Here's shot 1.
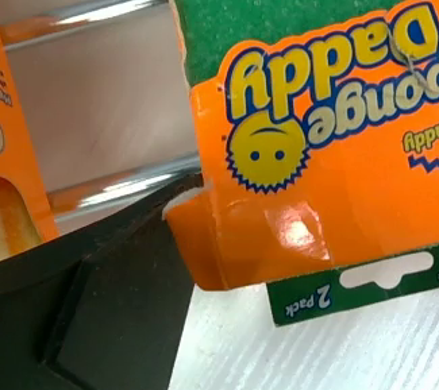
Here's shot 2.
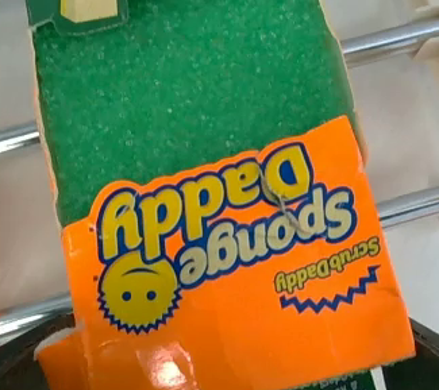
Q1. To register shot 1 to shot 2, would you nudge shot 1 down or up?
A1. down

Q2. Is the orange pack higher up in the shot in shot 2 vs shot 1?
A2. no

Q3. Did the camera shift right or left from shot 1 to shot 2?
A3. right

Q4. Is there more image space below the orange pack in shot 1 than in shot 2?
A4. yes

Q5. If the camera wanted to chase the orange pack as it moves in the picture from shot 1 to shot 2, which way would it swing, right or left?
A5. left

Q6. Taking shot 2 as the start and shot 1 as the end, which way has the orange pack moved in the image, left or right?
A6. right

